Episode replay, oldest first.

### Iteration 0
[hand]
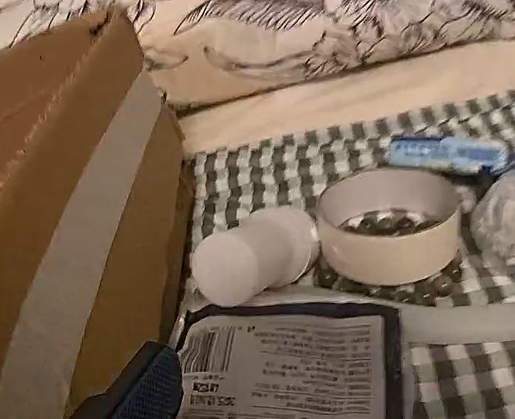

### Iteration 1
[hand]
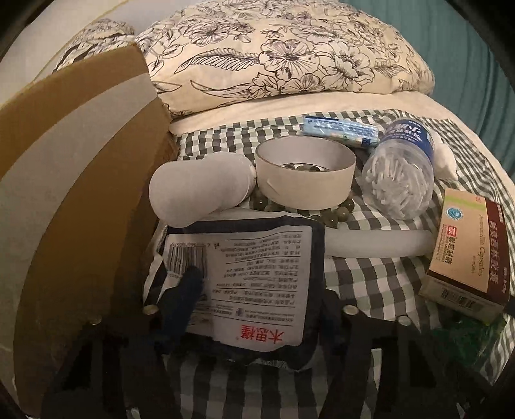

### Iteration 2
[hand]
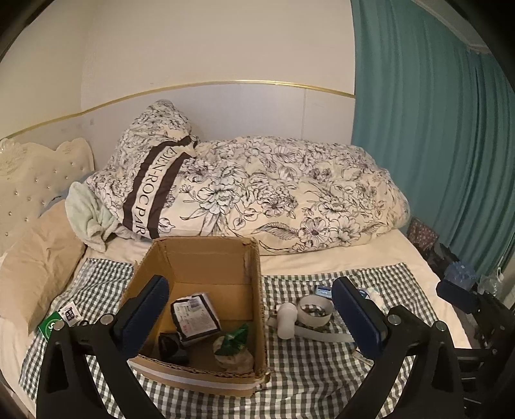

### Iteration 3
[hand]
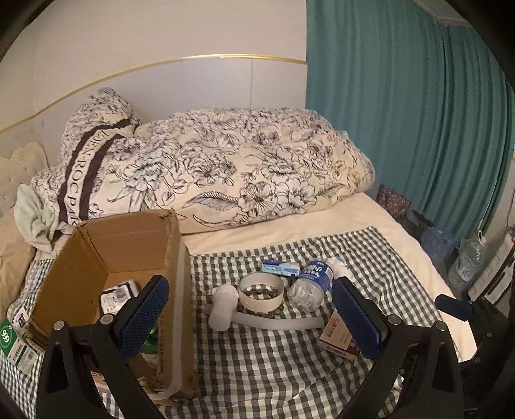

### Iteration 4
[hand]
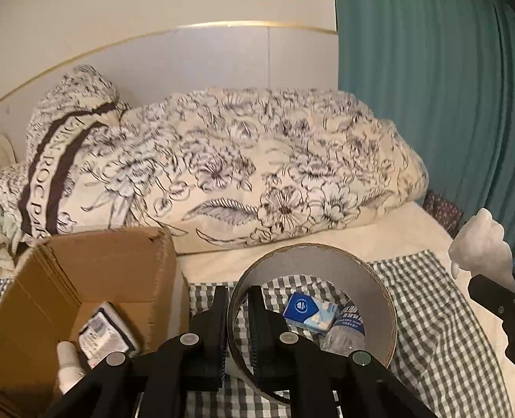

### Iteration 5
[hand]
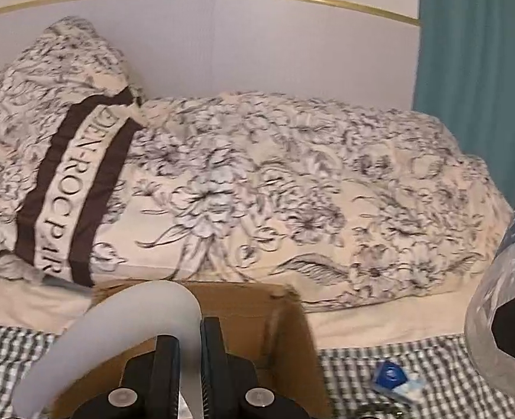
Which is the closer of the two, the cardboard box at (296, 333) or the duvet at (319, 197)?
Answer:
the cardboard box
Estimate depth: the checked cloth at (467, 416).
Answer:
399 millimeters
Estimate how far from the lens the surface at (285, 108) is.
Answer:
782 millimeters
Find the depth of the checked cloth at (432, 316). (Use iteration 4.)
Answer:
291 millimeters
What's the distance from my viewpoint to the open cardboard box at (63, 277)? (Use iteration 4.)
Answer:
279 millimeters
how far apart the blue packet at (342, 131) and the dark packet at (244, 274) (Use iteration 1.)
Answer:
149 millimeters
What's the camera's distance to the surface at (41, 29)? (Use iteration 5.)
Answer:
1007 millimeters
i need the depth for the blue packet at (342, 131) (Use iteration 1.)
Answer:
153 millimeters
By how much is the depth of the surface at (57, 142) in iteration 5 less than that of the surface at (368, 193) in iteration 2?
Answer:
134 millimeters
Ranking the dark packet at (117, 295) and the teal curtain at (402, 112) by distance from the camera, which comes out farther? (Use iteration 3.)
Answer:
the teal curtain
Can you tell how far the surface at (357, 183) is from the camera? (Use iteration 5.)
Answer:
705 millimeters
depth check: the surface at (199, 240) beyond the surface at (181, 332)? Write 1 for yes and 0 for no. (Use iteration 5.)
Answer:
1
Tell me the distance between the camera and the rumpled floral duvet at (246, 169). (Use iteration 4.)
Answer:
455 millimeters
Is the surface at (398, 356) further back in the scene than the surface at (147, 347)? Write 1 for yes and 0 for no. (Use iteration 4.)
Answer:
1
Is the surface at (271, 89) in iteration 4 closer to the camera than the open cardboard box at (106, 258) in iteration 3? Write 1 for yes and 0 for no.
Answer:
0
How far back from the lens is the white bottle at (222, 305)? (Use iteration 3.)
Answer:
286 millimeters
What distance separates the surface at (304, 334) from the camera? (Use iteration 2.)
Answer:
359 millimeters
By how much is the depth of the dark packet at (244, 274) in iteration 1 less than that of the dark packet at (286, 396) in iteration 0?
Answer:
82 millimeters
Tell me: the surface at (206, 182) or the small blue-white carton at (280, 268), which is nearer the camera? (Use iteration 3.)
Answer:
the small blue-white carton at (280, 268)
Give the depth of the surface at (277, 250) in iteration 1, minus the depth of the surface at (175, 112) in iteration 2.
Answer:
-746 millimeters
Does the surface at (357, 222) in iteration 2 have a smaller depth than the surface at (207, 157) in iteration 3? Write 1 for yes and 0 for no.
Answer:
0
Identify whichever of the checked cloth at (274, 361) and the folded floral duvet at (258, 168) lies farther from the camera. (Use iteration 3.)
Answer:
the folded floral duvet
